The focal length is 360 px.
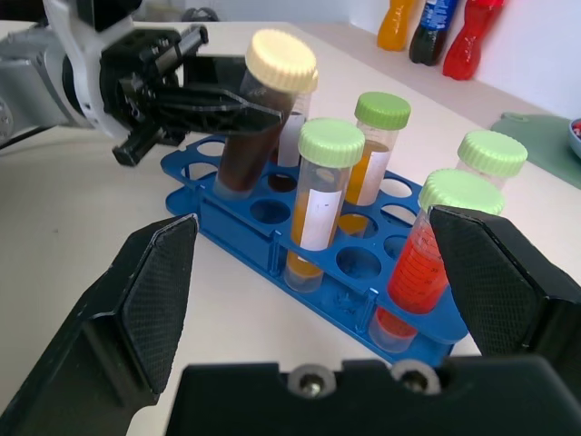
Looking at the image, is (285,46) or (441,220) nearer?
(441,220)

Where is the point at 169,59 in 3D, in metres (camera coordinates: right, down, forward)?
(-0.070, -0.094, 0.214)

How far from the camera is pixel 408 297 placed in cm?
19.4

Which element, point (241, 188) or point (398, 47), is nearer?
point (241, 188)

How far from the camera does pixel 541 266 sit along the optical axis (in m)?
0.07

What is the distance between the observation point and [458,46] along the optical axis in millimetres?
641

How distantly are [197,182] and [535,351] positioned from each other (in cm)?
22.7

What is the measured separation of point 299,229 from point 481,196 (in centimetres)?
10.1

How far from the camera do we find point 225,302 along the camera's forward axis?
23.6 cm

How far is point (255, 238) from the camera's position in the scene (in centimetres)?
24.3

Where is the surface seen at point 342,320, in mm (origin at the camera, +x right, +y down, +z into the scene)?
(36, 66, 229)

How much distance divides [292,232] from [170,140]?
9.7 centimetres

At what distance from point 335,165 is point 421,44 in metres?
0.65

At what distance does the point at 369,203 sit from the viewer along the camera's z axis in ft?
0.89

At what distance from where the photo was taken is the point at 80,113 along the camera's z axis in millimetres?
217

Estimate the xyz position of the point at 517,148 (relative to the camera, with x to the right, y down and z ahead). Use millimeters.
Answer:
(127, -38, 195)

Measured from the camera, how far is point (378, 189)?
10.71 inches

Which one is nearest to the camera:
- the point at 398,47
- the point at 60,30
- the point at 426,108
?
the point at 60,30

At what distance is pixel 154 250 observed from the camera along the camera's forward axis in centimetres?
7.5

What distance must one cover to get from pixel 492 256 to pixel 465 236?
0.43 inches

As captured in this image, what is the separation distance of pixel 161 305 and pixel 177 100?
153mm

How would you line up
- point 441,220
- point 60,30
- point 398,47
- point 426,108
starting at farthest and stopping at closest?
1. point 398,47
2. point 426,108
3. point 60,30
4. point 441,220

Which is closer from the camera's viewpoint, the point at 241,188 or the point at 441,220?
the point at 441,220
